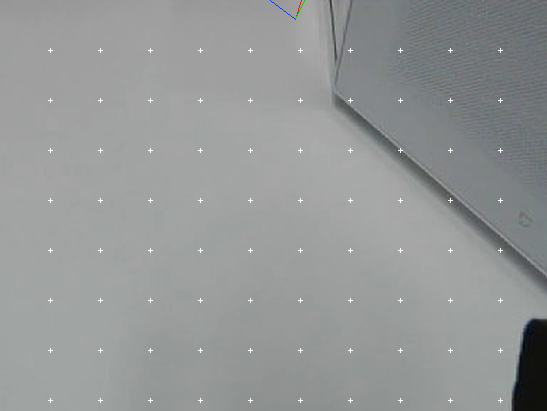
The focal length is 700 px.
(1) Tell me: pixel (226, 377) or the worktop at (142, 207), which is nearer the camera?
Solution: pixel (226, 377)
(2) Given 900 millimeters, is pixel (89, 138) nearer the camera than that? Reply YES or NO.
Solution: YES
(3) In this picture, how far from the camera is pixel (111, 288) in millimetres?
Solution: 404
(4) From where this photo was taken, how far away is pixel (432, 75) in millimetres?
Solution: 425
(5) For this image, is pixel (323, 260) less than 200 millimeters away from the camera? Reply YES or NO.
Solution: NO
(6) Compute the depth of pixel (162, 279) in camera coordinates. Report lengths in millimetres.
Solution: 411
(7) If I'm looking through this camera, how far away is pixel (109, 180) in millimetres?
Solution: 461
